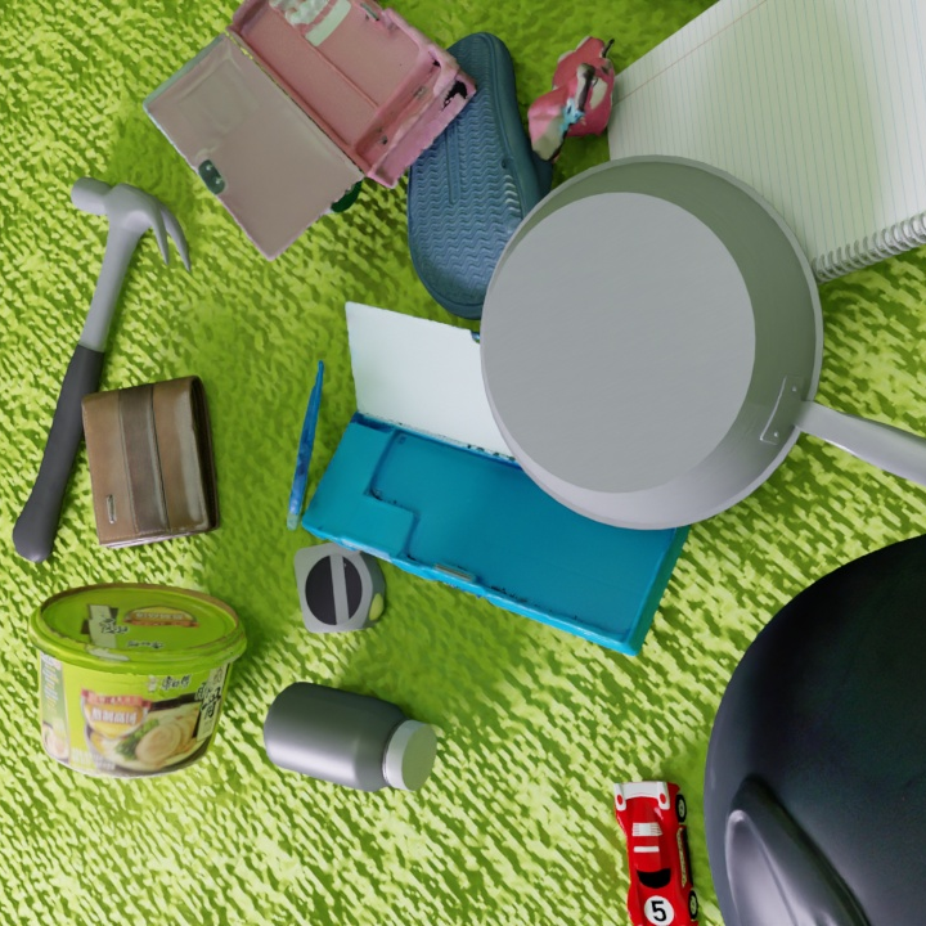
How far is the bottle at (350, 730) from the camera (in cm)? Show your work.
Opposite edges: (267, 714), (434, 762)
Real size: about 11.4 cm
Size in the image = sqrt((434 - 267)^2 + (762 - 714)^2) = 174 px
Focal length: about 1180 px
Distance from the camera = focal length * real size / size in the image = 1180 * 11.4 / 174 = 77.3 cm
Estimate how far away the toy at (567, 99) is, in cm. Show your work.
Opposite edges: (611, 41), (539, 158)
Real size: about 8.6 cm
Size in the image = sqrt((611 - 539)^2 + (158 - 41)^2) = 137 px
Distance from the camera = focal length * real size / size in the image = 1180 * 8.6 / 137 = 74.1 cm
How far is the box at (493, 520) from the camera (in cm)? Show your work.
Opposite edges: (307, 400), (683, 544)
Real size: about 25.2 cm
Size in the image = sqrt((683 - 307)^2 + (544 - 400)^2) = 403 px
Distance from the camera = focal length * real size / size in the image = 1180 * 25.2 / 403 = 73.8 cm
